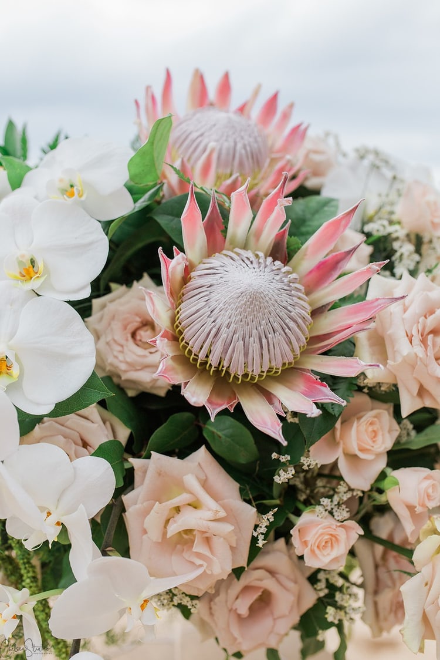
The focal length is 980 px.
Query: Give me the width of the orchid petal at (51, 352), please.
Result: about 6.5 cm
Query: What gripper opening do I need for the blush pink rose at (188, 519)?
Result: about 9.6 cm
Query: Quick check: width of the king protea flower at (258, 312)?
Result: about 16.1 cm
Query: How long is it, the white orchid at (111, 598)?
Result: about 9.7 cm
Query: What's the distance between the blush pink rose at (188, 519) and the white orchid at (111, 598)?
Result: about 7.5 cm
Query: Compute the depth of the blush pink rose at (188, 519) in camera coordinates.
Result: about 63.4 cm
